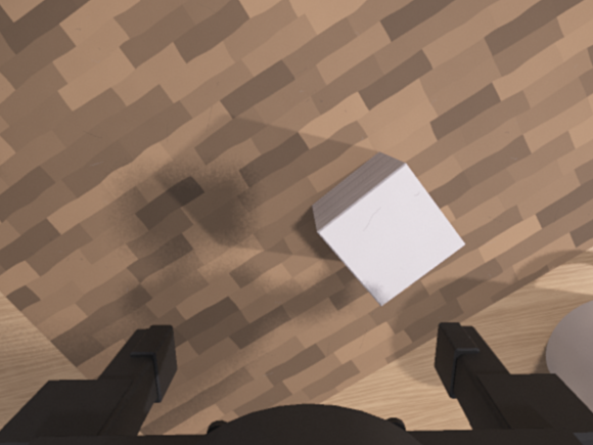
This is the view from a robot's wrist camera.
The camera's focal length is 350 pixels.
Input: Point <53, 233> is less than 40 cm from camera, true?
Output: Yes.
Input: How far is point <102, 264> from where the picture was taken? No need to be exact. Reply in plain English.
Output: I'd say 25 cm.
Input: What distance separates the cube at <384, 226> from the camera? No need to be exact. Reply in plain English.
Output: 18 cm.
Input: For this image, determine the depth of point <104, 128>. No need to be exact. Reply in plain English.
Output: It's 22 cm away.
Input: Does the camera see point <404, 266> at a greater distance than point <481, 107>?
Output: No.
